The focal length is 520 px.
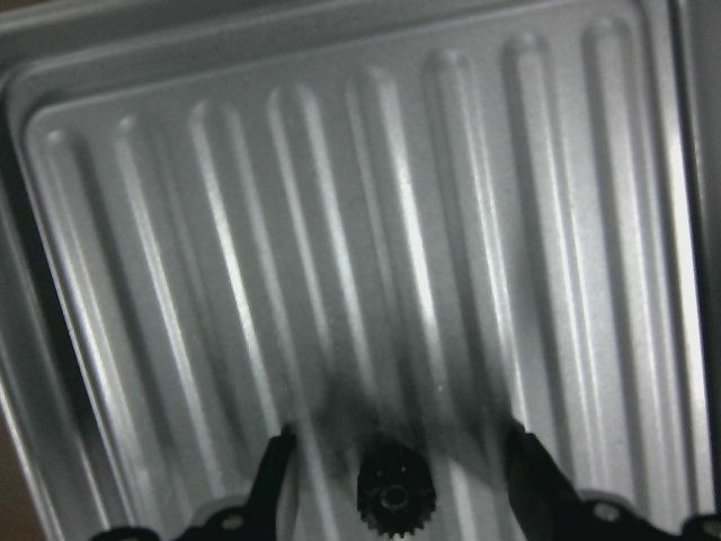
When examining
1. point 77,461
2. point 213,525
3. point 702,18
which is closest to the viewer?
point 213,525

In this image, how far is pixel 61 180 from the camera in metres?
0.14

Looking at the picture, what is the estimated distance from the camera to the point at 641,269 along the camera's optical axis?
142 millimetres

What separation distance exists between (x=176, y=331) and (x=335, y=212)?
0.06 meters

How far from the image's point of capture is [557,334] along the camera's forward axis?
0.474 feet

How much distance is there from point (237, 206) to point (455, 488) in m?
0.10

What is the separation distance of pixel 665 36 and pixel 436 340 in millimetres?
97

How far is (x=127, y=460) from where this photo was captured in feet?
0.49

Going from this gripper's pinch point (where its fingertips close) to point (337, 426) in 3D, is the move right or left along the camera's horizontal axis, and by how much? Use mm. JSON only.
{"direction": "left", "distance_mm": 19}

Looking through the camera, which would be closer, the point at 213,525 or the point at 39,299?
the point at 213,525

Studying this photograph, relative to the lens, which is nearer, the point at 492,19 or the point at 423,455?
the point at 492,19

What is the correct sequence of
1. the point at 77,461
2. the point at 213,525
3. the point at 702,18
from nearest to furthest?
the point at 213,525, the point at 702,18, the point at 77,461

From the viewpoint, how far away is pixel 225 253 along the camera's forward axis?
14.0cm

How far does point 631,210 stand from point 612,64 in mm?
38

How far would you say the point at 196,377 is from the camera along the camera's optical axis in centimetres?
14.6

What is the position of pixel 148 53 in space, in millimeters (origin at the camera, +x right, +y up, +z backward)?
(-55, 53, -130)

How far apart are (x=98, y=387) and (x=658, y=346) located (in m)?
0.16

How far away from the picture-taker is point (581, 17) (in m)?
0.13

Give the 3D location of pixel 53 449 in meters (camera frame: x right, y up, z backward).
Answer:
(-0.088, -0.051, -0.145)

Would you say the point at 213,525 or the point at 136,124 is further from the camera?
the point at 136,124

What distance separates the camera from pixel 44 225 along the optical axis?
0.454ft

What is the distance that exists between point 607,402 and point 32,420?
16.1 cm

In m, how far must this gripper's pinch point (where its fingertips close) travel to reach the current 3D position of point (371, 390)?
0.03

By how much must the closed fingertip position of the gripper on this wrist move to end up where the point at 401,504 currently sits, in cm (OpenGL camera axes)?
(-0.1, -0.5, 1.7)

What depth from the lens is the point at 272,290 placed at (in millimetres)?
142

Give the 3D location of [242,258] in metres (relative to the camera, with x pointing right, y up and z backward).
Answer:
(-0.034, 0.002, -0.140)
